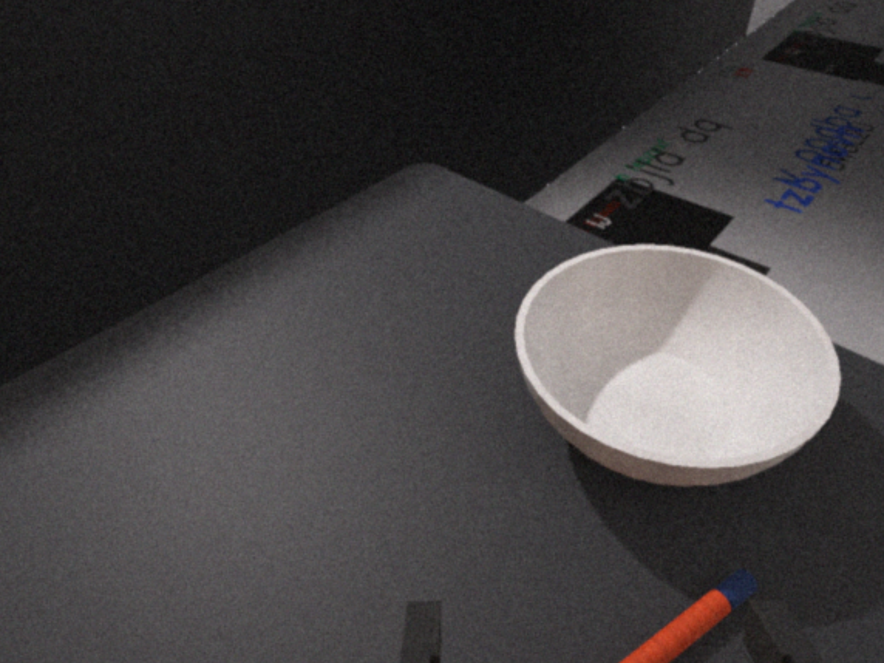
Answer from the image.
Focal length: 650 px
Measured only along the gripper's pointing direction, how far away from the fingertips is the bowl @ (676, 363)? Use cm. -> 13.1 cm
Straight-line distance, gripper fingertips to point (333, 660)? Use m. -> 0.087 m
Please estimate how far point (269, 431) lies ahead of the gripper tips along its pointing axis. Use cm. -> 10.8 cm
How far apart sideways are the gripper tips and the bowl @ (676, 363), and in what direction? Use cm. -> 5.8 cm right
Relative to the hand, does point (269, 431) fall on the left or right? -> Left
